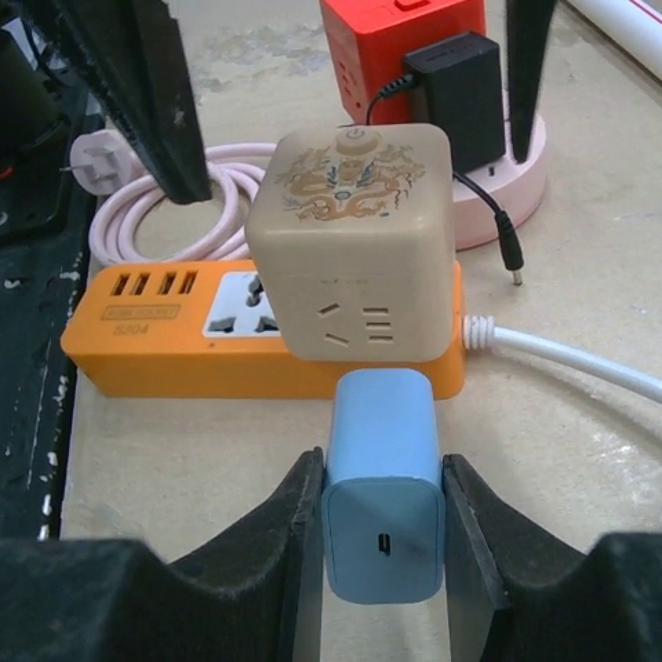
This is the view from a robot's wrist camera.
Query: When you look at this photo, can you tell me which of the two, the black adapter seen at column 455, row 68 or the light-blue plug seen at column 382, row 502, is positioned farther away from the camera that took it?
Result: the black adapter
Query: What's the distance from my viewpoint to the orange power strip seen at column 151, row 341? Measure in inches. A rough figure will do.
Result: 9 inches
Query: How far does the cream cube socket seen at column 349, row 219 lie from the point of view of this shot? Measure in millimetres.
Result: 161 millimetres
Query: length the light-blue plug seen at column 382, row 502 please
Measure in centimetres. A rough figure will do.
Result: 6 centimetres
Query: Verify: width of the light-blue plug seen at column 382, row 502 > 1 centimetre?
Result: yes
